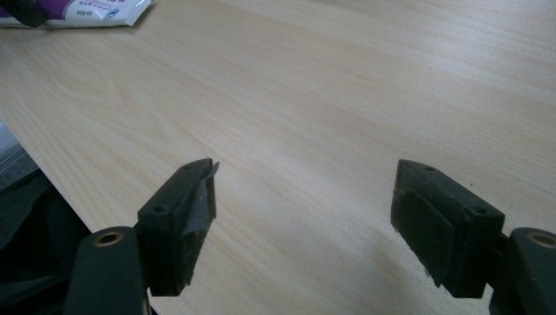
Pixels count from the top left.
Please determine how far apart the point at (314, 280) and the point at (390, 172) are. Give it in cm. roughly 6.3 cm
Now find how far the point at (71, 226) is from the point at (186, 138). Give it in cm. I'd say 9.1 cm.
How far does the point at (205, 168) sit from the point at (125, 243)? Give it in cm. ~3.3 cm
